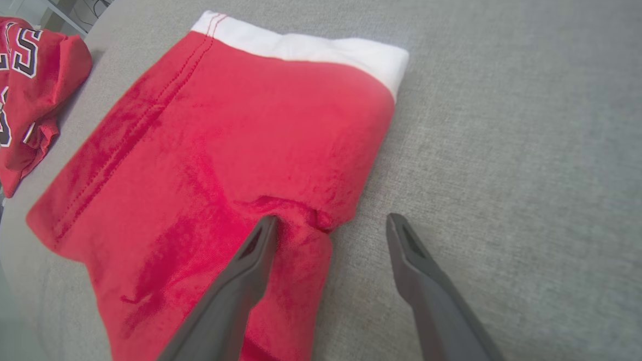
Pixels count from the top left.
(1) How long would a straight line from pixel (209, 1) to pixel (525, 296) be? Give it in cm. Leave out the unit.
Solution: 33.2
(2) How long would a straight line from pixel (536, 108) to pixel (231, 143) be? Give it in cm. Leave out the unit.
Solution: 13.7
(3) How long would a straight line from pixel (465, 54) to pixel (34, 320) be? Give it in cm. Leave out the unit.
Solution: 39.8
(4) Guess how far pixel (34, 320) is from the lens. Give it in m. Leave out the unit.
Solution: 0.238
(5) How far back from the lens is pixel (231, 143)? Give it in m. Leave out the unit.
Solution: 0.131
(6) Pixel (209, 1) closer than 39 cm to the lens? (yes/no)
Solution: yes
